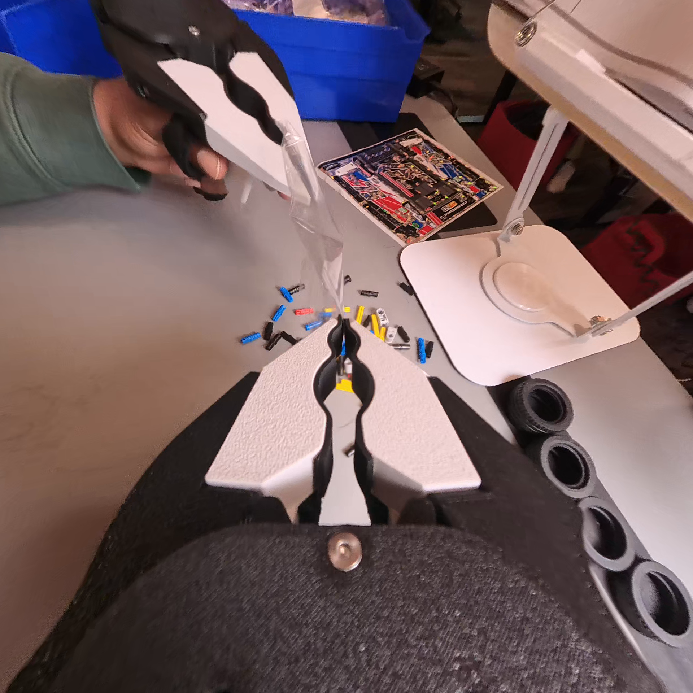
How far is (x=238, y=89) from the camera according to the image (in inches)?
6.80

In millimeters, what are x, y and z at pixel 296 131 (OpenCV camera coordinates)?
(-28, -122, 166)

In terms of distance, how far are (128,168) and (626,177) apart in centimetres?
194.0

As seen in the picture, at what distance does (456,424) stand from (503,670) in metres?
0.046

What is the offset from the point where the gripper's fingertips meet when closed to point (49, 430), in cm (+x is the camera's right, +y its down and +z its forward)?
(-19.6, 7.0, 4.0)

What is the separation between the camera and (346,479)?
0.664 ft

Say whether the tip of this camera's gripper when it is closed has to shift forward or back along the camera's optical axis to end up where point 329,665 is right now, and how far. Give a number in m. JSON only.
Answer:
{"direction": "back", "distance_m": 0.114}

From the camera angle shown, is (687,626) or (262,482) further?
(687,626)

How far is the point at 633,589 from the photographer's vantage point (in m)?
0.181

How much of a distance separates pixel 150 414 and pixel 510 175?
79.79 inches

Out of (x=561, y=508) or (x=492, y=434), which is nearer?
(x=492, y=434)

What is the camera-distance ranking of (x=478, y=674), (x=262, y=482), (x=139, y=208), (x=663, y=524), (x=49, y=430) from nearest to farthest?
(x=478, y=674) → (x=262, y=482) → (x=49, y=430) → (x=663, y=524) → (x=139, y=208)

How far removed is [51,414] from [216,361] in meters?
0.108

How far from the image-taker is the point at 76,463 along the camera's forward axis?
0.610ft

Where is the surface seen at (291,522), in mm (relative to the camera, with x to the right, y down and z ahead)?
(-11, 34, 56)

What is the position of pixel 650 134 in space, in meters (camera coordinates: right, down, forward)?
(0.147, -0.103, 0.141)

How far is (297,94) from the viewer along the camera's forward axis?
37.3 cm

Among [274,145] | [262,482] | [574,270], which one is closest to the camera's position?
[262,482]

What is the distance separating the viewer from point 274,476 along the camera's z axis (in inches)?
2.55

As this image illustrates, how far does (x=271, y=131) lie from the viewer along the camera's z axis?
17.0 centimetres

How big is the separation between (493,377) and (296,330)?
0.175m

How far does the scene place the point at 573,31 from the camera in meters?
0.170

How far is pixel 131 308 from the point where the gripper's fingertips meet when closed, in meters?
0.200

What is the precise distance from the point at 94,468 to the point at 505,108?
7.226ft

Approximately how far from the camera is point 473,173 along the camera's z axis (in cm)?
40.1

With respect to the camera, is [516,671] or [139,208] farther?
[139,208]

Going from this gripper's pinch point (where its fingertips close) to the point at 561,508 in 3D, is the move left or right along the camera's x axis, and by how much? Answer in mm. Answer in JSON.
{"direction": "right", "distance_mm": 148}
